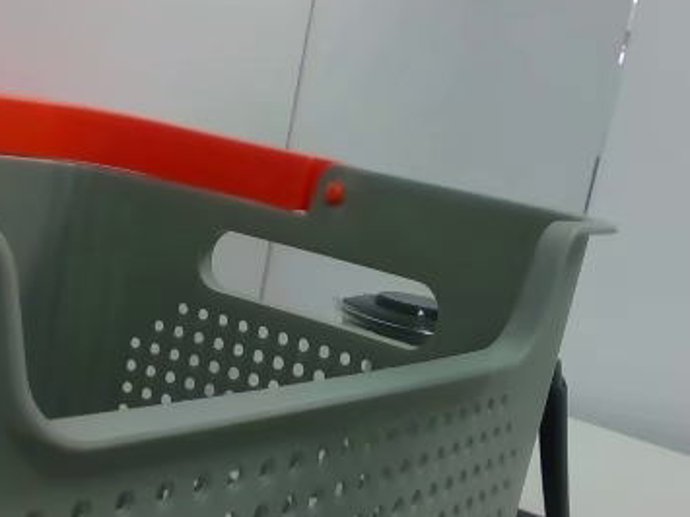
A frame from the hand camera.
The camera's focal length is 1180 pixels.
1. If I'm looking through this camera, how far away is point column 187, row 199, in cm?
49.7
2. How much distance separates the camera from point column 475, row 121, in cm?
81.2
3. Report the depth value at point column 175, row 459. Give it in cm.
21.5
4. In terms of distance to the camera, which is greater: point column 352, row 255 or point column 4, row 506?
point column 352, row 255
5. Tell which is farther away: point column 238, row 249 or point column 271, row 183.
point column 238, row 249
